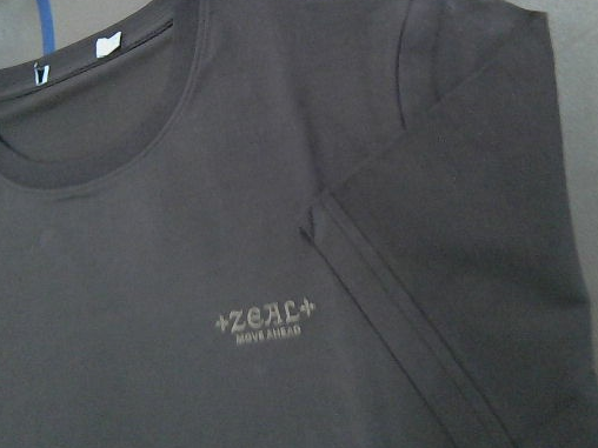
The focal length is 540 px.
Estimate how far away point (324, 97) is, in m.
0.284
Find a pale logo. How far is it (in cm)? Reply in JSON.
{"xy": [273, 322], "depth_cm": 27.2}
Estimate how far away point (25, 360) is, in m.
0.325
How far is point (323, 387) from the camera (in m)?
0.257
